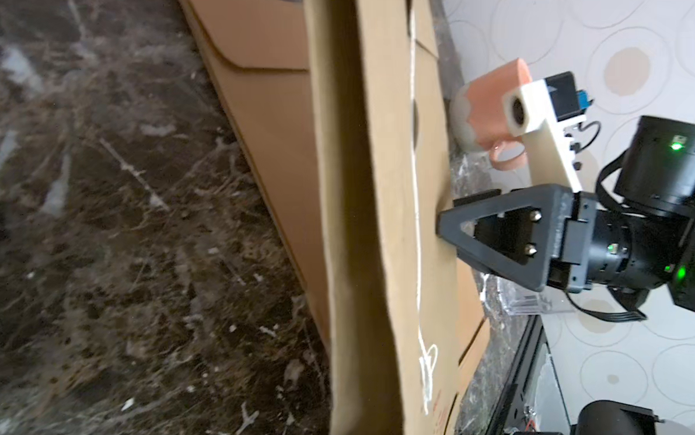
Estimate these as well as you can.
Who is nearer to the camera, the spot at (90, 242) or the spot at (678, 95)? the spot at (90, 242)
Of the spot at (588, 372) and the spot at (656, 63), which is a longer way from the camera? the spot at (588, 372)
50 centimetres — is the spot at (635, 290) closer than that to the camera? yep
